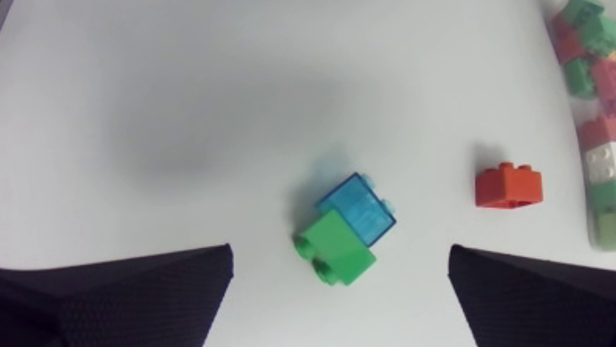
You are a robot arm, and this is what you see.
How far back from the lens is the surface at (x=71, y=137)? approx. 176 mm
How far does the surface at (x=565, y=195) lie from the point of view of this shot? approx. 220 mm
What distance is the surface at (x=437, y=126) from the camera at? approx. 213 mm
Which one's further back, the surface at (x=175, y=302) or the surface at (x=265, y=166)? the surface at (x=265, y=166)
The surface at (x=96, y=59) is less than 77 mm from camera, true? no
